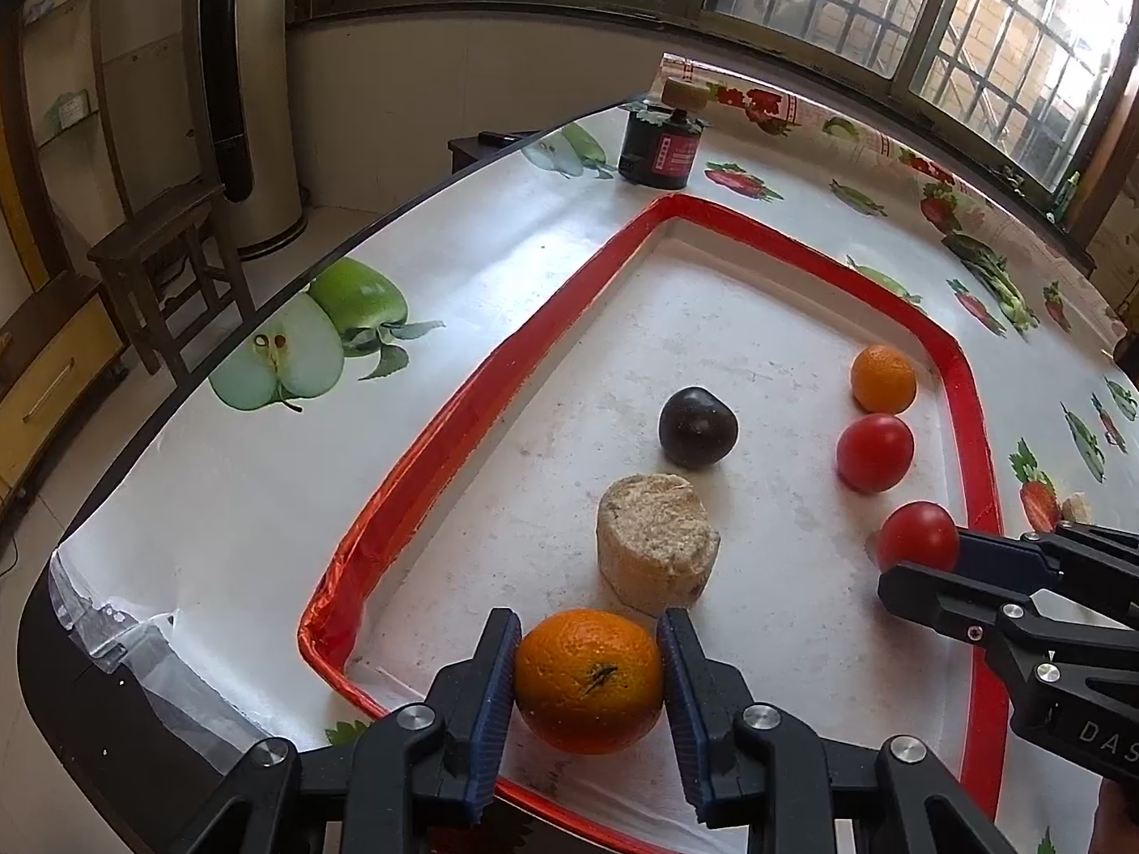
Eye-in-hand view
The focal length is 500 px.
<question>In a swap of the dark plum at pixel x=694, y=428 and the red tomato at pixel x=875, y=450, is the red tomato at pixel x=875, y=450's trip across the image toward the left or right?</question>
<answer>Left.</answer>
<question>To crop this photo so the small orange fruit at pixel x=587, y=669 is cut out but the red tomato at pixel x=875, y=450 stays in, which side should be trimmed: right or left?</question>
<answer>Left.</answer>
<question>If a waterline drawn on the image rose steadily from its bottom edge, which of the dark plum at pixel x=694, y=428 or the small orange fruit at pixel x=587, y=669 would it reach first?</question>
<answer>The small orange fruit.</answer>
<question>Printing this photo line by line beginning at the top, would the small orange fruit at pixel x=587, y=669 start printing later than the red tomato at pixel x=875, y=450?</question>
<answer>Yes.</answer>
